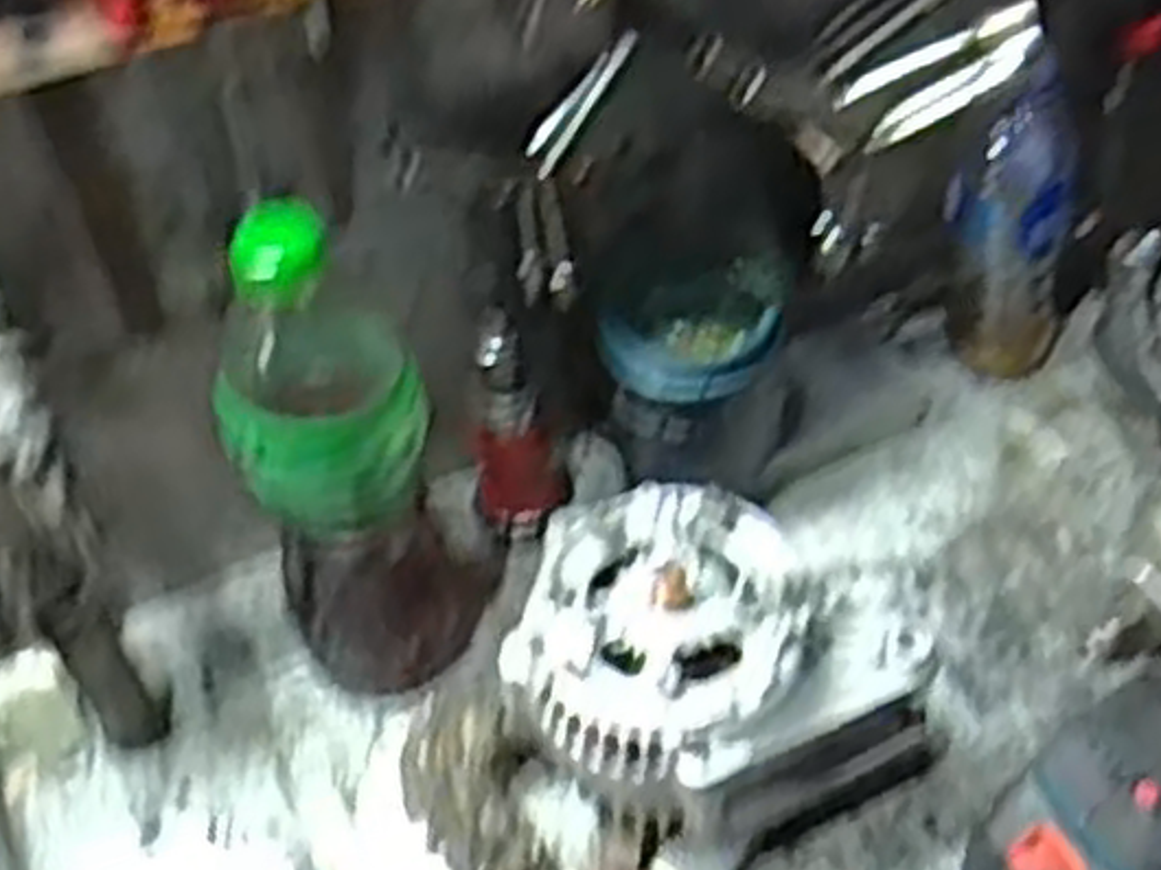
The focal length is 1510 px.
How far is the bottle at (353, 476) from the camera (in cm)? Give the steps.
Endpoints: (247, 208), (441, 675)
True size ≈ 21.8 cm
Apparent size = √((441 − 247)² + (675 − 208)²) = 506 px
Distance = focal length × true size ÷ apparent size = 1510 × 21.8 ÷ 506 = 65.1 cm
